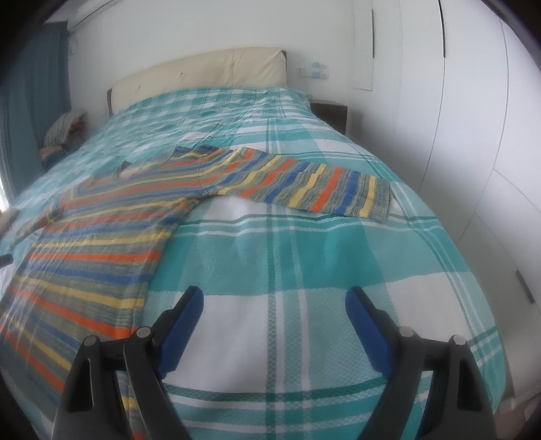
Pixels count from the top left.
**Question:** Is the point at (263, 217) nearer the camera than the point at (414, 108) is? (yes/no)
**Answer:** yes

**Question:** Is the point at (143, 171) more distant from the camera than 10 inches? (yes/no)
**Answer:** yes

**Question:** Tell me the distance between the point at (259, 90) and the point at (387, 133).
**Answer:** about 38.3 inches

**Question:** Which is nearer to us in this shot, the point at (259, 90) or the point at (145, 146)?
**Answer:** the point at (145, 146)

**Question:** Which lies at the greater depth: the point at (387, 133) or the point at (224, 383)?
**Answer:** the point at (387, 133)

